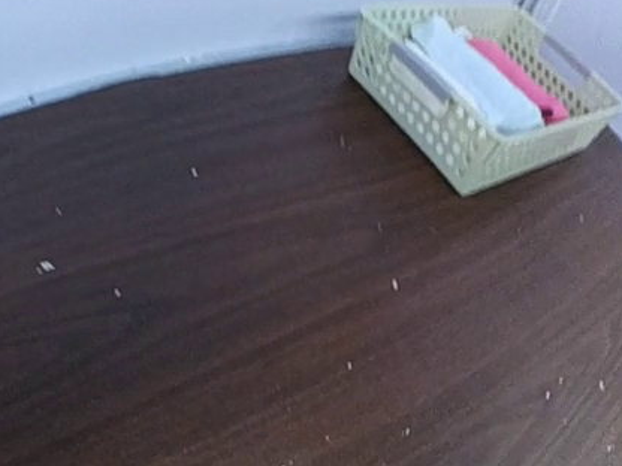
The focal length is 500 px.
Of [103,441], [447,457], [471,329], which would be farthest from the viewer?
[471,329]

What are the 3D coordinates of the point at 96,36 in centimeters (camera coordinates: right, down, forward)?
(-19.9, -19.0, 42.3)

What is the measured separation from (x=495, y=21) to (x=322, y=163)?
37.2 centimetres

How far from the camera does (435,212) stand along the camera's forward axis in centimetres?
43.4

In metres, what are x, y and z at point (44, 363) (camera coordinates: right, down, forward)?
(-0.163, 0.079, 0.271)

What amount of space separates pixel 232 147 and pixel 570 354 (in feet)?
1.108

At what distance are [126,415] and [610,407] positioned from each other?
37.7 centimetres

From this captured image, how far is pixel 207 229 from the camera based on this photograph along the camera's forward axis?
1.188ft

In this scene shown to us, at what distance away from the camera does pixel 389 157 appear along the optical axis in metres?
0.464

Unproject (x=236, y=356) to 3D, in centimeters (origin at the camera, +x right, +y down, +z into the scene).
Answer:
(-4.6, 7.8, 30.9)

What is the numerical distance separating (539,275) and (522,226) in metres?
0.056

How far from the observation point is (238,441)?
27.6 centimetres

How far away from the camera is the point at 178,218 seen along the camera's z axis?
362mm

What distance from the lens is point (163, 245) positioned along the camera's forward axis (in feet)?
1.131

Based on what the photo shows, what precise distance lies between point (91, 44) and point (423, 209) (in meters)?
0.344

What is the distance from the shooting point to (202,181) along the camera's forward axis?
389 millimetres

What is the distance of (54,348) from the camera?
0.914ft

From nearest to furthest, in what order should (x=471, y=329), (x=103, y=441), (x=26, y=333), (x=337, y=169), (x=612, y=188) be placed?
(x=103, y=441)
(x=26, y=333)
(x=471, y=329)
(x=337, y=169)
(x=612, y=188)

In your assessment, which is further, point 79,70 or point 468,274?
point 79,70

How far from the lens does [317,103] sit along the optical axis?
487 mm

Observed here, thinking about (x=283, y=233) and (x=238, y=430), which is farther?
(x=283, y=233)

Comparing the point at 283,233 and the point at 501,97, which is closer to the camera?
the point at 283,233

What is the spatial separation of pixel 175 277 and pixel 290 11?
13.92 inches
